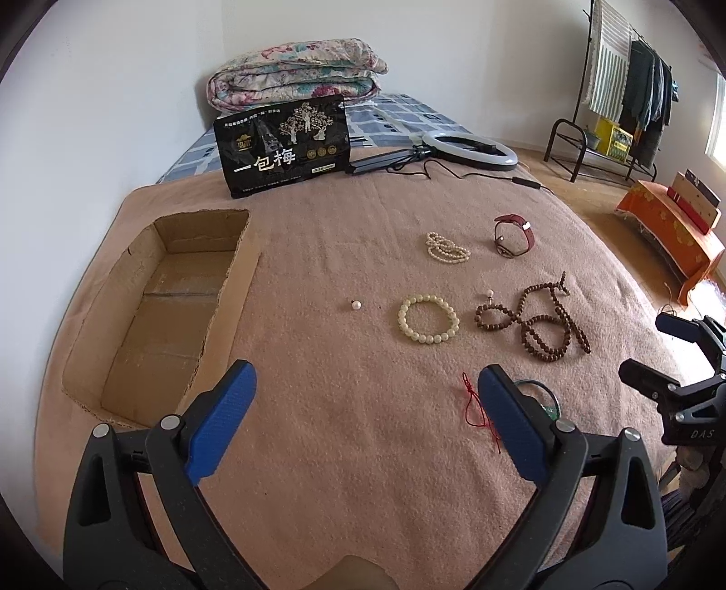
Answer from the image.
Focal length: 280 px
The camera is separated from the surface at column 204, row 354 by 176 millimetres.
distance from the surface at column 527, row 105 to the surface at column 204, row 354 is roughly 2270 millimetres
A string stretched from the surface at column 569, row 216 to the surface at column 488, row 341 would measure 393 millimetres.
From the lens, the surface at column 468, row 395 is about 219 millimetres away.
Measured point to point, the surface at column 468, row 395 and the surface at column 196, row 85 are 1300 millimetres apart.
